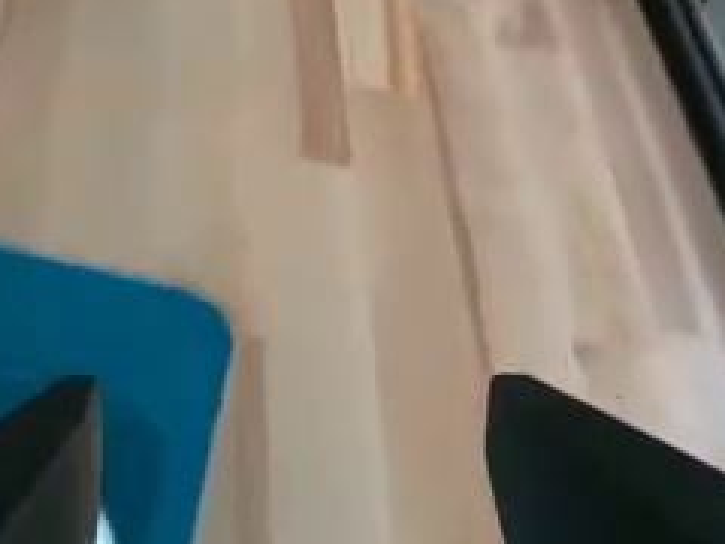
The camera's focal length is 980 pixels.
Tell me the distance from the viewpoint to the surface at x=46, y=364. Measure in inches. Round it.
Maybe 13 in.
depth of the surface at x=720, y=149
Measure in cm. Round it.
Its depth is about 52 cm.
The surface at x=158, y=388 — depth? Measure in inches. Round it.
Around 12 in.
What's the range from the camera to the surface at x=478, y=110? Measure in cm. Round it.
I'd say 50 cm.
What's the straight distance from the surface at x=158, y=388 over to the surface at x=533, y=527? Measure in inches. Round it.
roughly 9 in
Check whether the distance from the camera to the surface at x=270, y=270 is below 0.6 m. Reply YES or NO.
YES
